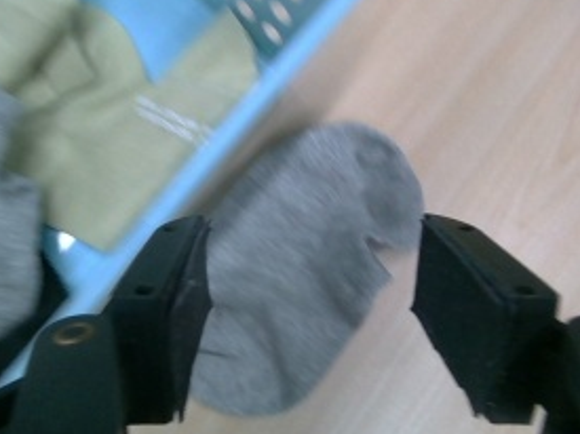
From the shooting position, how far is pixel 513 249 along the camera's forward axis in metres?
0.238

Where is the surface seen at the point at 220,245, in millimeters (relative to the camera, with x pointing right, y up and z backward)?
(-29, -12, -191)

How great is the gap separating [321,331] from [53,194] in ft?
0.414

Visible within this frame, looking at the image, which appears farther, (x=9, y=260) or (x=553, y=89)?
(x=553, y=89)

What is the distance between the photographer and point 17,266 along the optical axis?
0.164 meters

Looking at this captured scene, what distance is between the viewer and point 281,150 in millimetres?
203

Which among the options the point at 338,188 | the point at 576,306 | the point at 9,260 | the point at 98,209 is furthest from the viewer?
the point at 576,306

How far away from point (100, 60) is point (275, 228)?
0.104m

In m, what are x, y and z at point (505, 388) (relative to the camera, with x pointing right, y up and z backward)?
(0.035, -0.028, -0.075)

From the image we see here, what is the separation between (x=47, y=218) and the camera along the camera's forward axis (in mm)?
184

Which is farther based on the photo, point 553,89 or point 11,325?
point 553,89

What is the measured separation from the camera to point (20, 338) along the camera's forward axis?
0.550 feet

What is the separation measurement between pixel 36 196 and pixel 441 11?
216 mm

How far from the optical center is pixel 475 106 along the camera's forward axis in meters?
0.242

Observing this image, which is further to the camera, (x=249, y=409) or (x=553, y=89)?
(x=553, y=89)

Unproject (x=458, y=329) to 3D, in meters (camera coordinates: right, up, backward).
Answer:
(0.031, -0.021, -0.085)

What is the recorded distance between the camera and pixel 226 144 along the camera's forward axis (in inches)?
4.92

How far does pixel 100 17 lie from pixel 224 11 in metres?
0.054

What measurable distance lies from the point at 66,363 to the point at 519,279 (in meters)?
0.070

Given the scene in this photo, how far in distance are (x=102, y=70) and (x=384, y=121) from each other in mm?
133

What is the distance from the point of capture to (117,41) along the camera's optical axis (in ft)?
0.647

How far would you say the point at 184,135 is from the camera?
6.75 inches

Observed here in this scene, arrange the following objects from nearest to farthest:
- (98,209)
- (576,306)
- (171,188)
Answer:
(171,188) < (98,209) < (576,306)
